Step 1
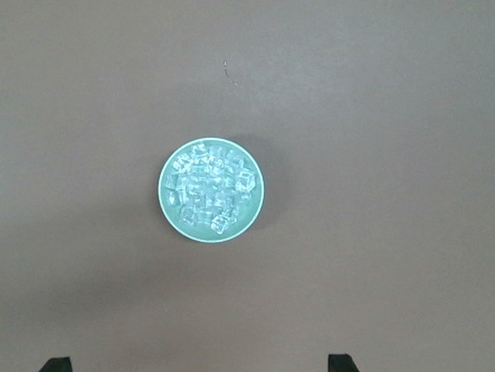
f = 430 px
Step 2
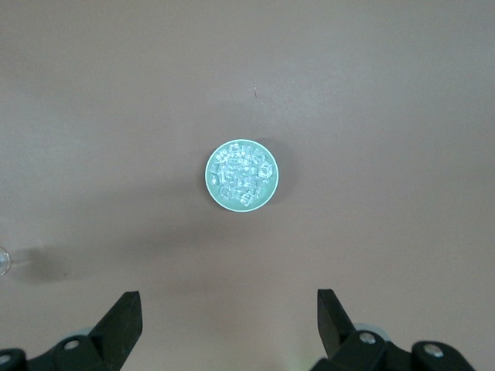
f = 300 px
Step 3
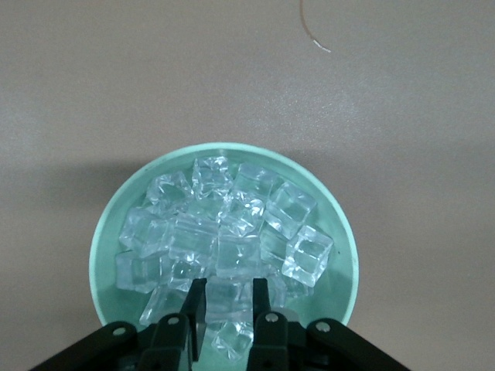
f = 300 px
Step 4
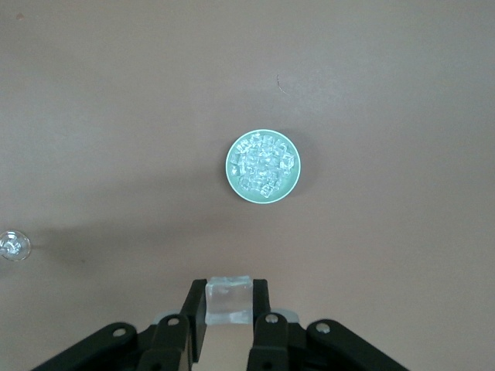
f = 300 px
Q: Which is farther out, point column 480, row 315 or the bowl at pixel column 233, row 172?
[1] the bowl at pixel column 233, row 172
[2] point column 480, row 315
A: [2]
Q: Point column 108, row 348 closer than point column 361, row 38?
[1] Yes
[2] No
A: [1]
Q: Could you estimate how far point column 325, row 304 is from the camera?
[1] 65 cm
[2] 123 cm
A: [1]
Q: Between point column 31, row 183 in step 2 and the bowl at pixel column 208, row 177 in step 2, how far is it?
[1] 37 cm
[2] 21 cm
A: [1]
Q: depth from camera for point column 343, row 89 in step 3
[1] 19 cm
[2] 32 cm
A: [1]
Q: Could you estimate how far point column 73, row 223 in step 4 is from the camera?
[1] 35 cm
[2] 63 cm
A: [2]
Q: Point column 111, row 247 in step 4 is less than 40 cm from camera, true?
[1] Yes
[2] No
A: [2]
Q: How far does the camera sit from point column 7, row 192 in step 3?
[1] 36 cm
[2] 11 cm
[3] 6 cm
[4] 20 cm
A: [4]
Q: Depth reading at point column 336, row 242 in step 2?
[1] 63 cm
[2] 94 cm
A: [1]
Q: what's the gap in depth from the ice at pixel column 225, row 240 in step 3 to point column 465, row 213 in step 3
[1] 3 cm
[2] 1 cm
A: [1]
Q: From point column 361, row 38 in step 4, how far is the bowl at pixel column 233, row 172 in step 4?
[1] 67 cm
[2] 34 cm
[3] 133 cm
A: [2]
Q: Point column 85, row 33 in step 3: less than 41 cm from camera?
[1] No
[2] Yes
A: [2]
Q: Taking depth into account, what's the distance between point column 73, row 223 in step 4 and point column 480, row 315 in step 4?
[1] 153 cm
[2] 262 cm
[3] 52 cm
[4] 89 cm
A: [4]
